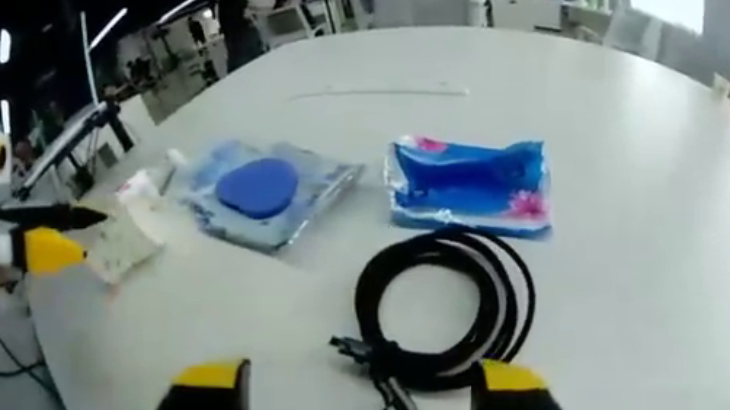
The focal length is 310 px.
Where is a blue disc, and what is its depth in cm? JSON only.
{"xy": [261, 188], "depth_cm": 29.6}
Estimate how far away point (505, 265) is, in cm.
19.3
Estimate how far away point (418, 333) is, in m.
0.175
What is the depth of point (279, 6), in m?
2.140
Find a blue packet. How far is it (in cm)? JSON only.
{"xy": [441, 182], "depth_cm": 24.6}
